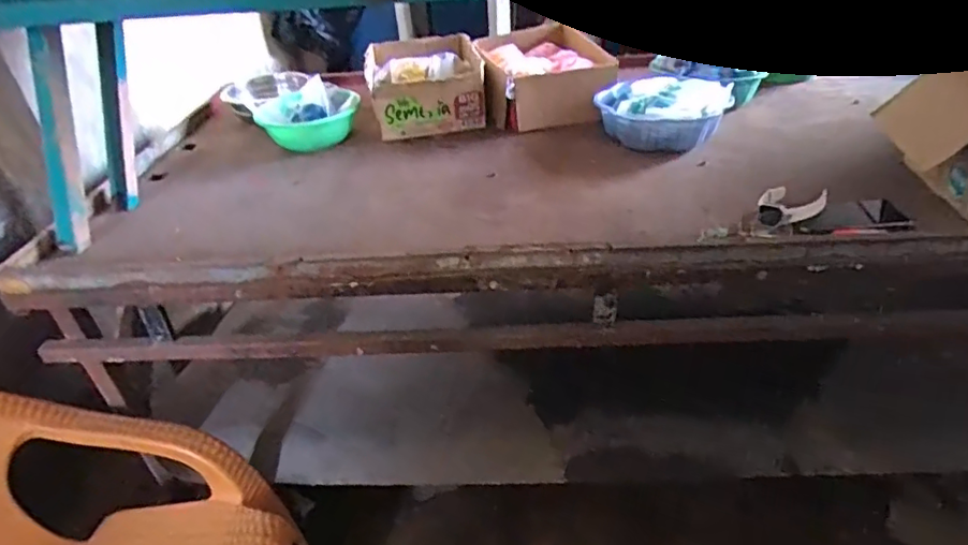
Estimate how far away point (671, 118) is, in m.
1.220
